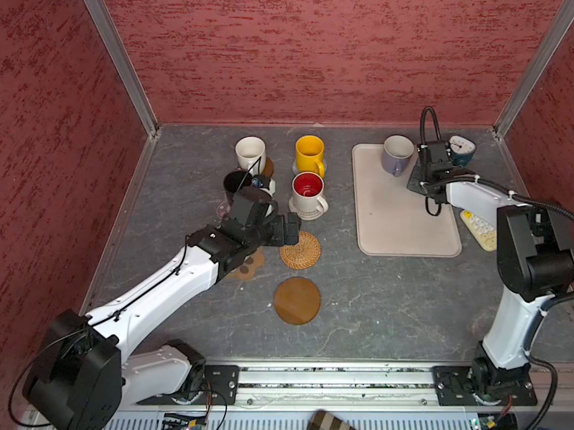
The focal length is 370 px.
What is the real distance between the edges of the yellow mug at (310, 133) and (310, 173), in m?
0.118
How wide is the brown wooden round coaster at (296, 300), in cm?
11.5
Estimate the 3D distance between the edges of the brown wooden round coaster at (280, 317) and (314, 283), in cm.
11.0
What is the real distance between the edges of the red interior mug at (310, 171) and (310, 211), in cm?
10.9
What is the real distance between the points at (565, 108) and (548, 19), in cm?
24.2
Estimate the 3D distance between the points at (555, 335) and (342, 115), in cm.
82.2
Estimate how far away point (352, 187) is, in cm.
107.2
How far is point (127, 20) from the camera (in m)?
0.984
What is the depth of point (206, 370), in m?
0.772
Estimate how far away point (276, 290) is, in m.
0.887
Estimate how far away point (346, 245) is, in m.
0.967
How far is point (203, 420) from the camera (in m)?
0.728
